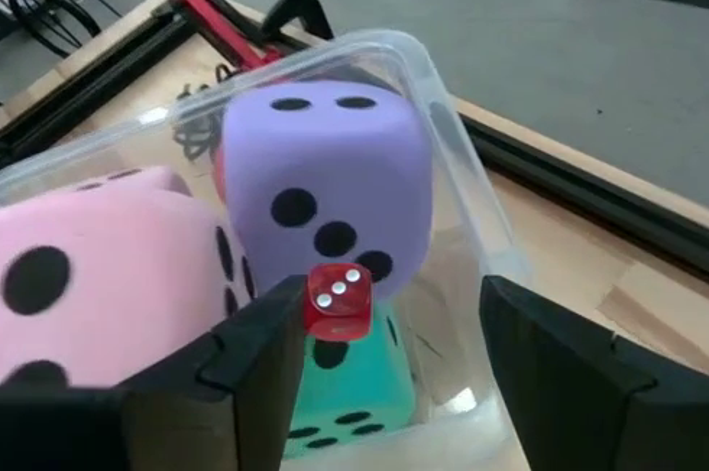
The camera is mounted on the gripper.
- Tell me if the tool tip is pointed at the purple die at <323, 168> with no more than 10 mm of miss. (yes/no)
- No
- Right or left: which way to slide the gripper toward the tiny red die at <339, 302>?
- Left
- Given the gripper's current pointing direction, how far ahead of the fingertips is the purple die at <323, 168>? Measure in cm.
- 6.6 cm
